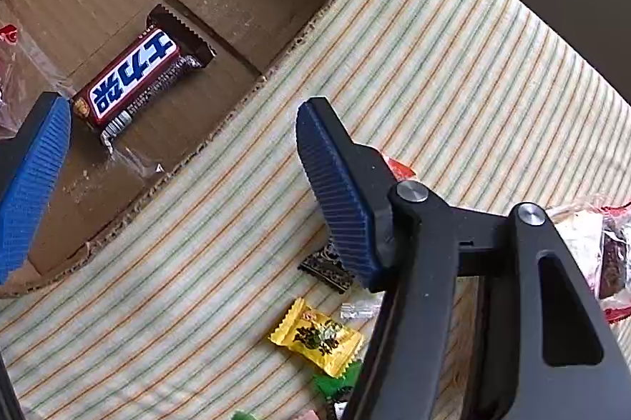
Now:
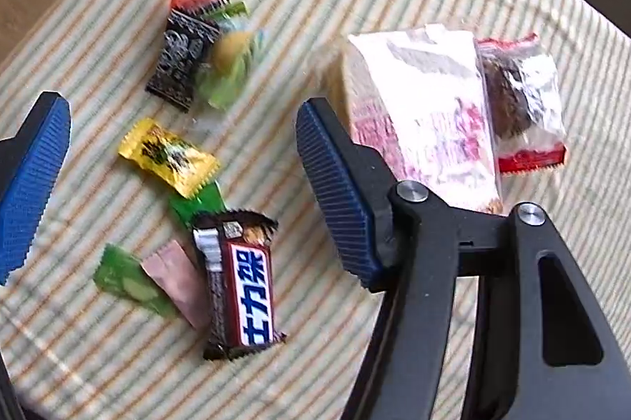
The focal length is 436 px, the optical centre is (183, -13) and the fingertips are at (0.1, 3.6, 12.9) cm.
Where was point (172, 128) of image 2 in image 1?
[322, 307]
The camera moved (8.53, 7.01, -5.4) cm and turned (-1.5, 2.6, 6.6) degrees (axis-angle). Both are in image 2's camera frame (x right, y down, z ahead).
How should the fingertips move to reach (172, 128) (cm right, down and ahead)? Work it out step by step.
Same point in image 1: (322, 307)
Lens distortion: too large to triangulate
Depth ≈ 22.5 cm
Right of the camera ≈ -0.6 cm
Down from the camera ≈ 7.6 cm
From the fingertips = (right, down, depth) − fingertips = (-0.6, 7.6, 22.5) − (0.1, 3.6, 12.9) = (-0.7, 4.0, 9.6) cm
If I closed now, would that point be between the fingertips? no
